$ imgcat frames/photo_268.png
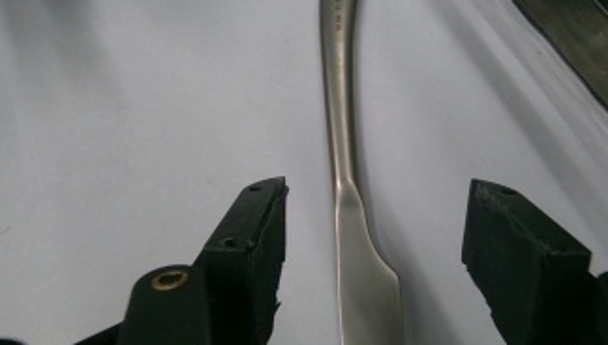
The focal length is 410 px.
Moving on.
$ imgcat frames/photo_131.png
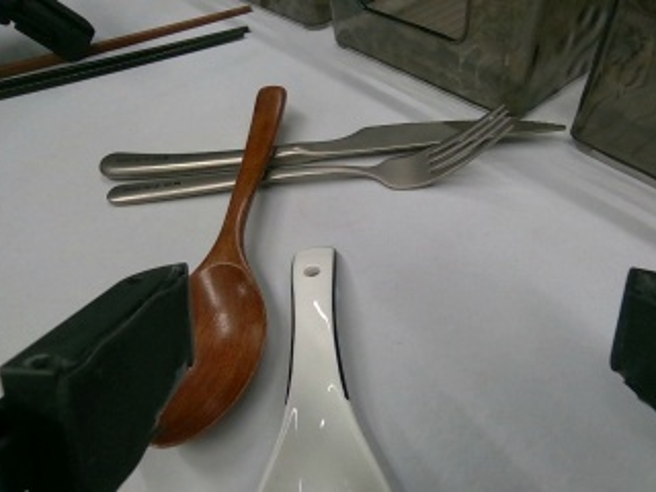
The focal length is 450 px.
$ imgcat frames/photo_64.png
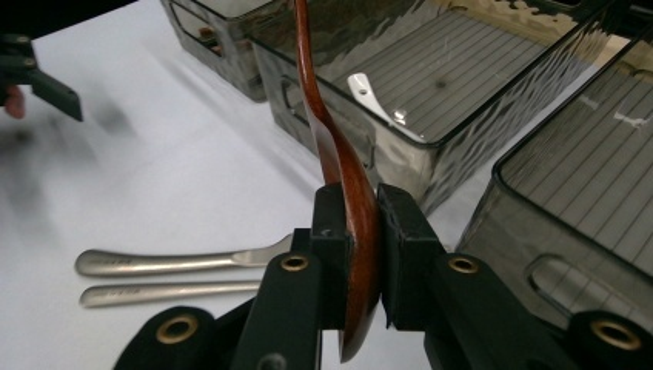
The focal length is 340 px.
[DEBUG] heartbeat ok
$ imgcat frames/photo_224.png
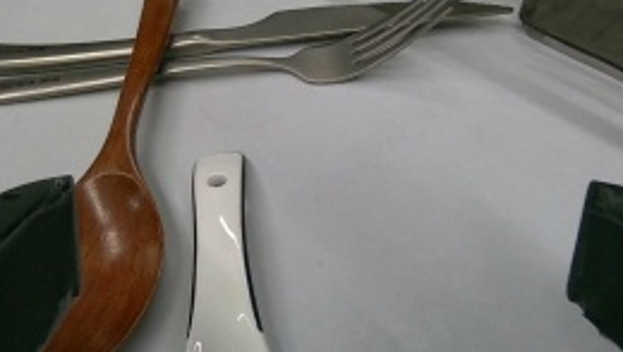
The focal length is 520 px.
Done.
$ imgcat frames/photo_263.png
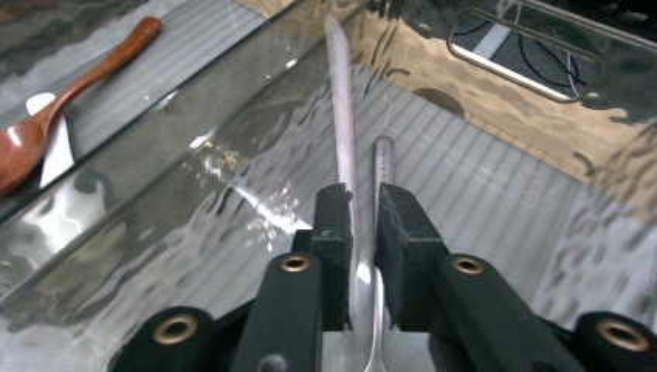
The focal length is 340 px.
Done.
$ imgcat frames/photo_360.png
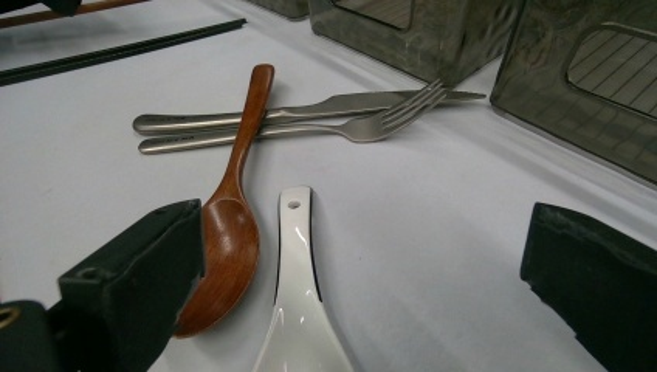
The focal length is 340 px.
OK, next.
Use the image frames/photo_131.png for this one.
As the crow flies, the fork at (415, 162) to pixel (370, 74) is 3.7 inches.
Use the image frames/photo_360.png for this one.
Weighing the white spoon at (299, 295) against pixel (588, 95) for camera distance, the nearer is the white spoon at (299, 295).
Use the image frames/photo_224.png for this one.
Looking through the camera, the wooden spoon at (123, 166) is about 6.3 inches away.
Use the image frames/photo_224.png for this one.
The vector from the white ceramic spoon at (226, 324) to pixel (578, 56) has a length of 6.4 inches.
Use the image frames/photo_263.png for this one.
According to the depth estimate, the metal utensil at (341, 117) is 8.8 inches from the camera.
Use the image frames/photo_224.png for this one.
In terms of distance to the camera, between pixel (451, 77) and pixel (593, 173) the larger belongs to pixel (451, 77).
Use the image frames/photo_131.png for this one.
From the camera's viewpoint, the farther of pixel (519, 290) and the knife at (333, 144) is the knife at (333, 144).
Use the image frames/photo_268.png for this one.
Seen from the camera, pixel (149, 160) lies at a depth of 6.8 inches.
